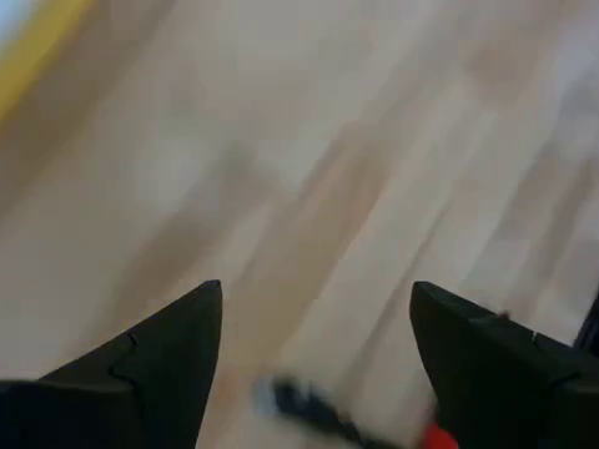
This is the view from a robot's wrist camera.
Out of point (272, 167) and point (365, 346), closest to the camera is point (272, 167).
Looking through the camera, point (569, 251) is about 33.1 cm away.
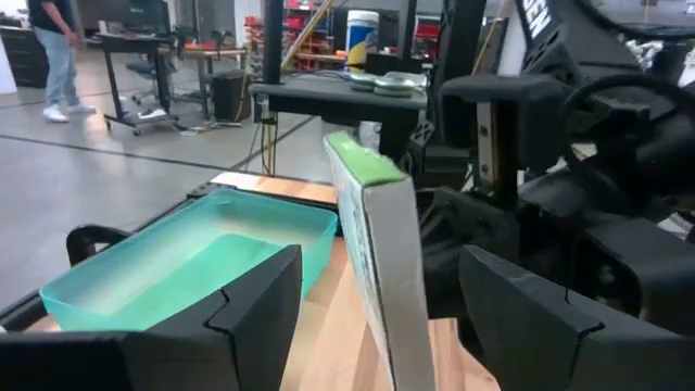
Out of point (101, 190) and point (447, 263), closest to the camera is point (447, 263).
Looking through the camera, point (0, 227) is about 208.5 cm away.
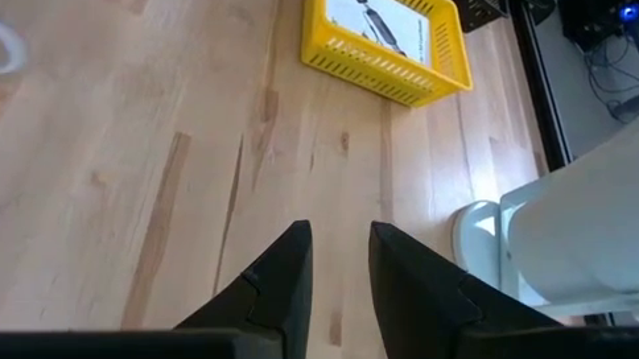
Out of point (435, 1) and point (602, 27), closest to the camera is point (435, 1).
Looking through the camera, point (623, 28) is about 303.5 cm away.
